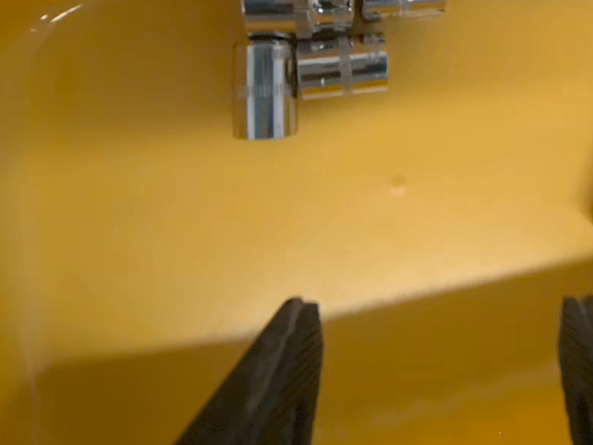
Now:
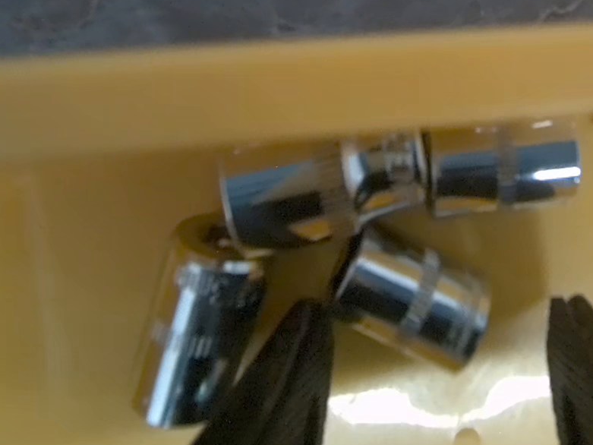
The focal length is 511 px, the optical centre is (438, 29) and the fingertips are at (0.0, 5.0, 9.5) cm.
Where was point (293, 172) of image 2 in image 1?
out of view
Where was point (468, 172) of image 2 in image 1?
out of view
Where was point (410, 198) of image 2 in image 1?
[345, 18]
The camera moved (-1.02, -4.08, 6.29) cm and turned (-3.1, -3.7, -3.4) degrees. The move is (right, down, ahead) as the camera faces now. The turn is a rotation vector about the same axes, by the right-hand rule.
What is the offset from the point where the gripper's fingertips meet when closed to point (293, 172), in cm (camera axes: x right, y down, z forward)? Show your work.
In image 1: out of view, so can't triangulate
Estimated depth ≈ 7.8 cm
Right of the camera ≈ -2.2 cm
Down from the camera ≈ 2.0 cm
From the fingertips = (right, down, depth) - fingertips = (-2.2, 2.0, 7.8) - (0.0, 5.0, 9.5) = (-2.2, -3.0, -1.7) cm
Between the fingers? no
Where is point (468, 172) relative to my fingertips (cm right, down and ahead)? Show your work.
In image 1: out of view, so can't triangulate
Estimated depth ≈ 8.2 cm
Right of the camera ≈ 0.5 cm
Down from the camera ≈ 2.1 cm
From the fingertips = (right, down, depth) - fingertips = (0.5, 2.1, 8.2) - (0.0, 5.0, 9.5) = (0.5, -2.9, -1.3) cm
Between the fingers? no
